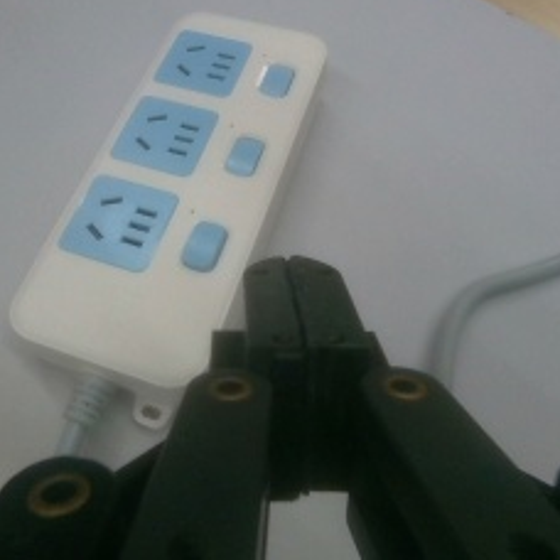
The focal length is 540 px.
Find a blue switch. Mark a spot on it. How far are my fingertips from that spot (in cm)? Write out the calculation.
Where the fingertips would meet: at (282, 296), depth ≈ 11.2 cm
Blue switch: at (207, 241), depth ≈ 18.6 cm
Ahead = object depth - fingertip depth = 18.6 - 11.2 = 7.4 cm
Right of the fingertips ≈ -2.0 cm
Down from the fingertips ≈ -1.5 cm
Straight-line distance = √(ahead² + right² + down²) = √(7.4² + (-2.0)² + (-1.5)²) = 7.8 cm
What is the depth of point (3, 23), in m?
0.284
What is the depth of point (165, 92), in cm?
22.0
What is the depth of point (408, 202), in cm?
22.8
